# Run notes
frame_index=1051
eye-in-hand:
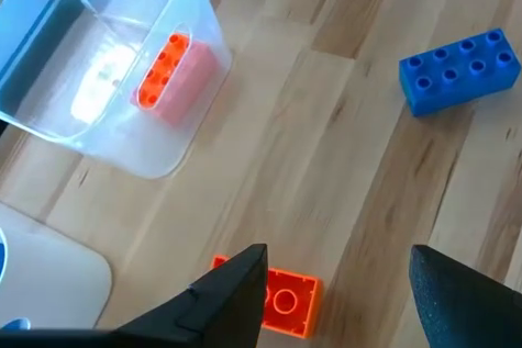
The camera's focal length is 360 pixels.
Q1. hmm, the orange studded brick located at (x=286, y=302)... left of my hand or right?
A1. From what I can see, left.

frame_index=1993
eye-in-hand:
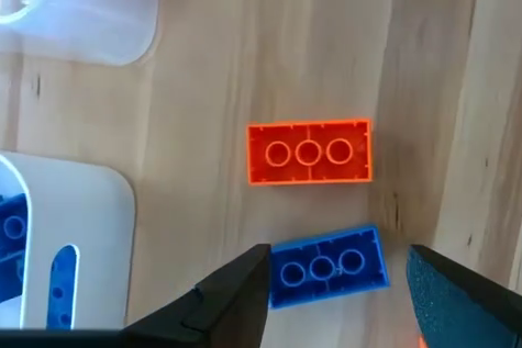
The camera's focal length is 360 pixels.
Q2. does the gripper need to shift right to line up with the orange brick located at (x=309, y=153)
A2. Nope.

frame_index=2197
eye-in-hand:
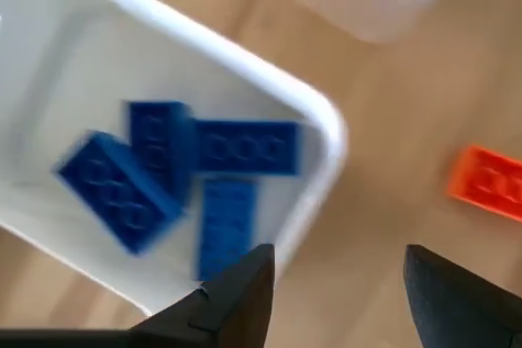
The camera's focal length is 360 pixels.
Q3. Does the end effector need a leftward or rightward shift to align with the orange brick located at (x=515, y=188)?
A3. right

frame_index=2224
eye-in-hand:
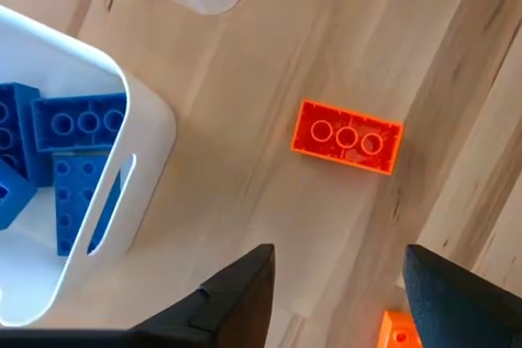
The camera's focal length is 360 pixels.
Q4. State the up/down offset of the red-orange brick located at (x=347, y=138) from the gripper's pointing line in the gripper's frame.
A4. Estimate: 1.6 centimeters up.

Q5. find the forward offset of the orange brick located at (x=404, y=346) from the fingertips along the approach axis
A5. Close to 8.7 centimeters.

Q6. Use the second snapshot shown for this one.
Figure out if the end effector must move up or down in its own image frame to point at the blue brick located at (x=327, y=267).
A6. Shift down, then it points at the blue brick located at (x=327, y=267).

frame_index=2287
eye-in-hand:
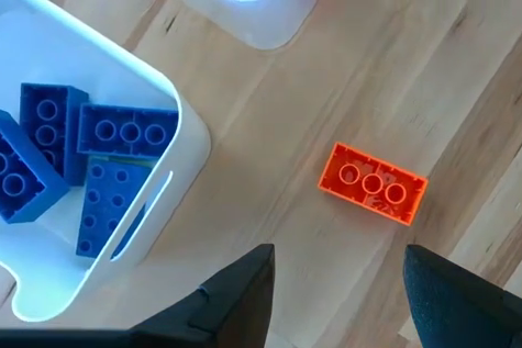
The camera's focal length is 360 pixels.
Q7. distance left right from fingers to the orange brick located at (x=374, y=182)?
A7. 3.0 centimeters to the right, more or less.

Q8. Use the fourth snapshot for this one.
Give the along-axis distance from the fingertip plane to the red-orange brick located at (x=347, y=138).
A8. 12.7 centimeters or so.

